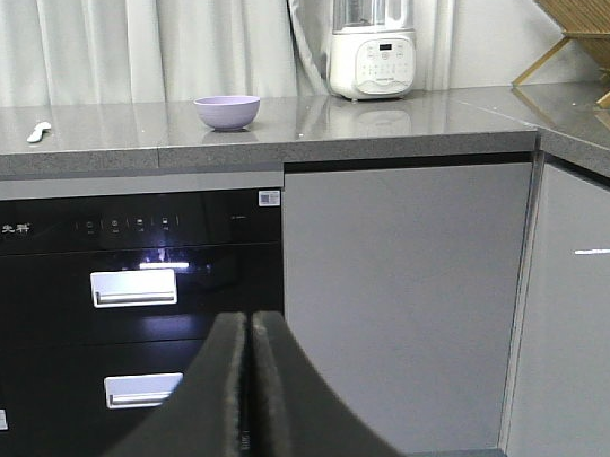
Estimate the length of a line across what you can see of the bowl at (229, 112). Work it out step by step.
Physical span ~ 11.5 cm
Opposite edges: (198, 112), (256, 112)
Apparent span = 256 - 198 = 58 px
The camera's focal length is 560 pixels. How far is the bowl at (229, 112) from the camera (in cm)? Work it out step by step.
Depth = focal length * physical span / apparent span = 560 * 11.5 / 58 = 111.0 cm
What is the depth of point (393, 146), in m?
1.014
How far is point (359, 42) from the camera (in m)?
1.379
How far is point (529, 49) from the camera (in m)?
1.595
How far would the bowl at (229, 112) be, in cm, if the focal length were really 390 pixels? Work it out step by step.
Depth = focal length * physical span / apparent span = 390 * 11.5 / 58 = 77.3 cm
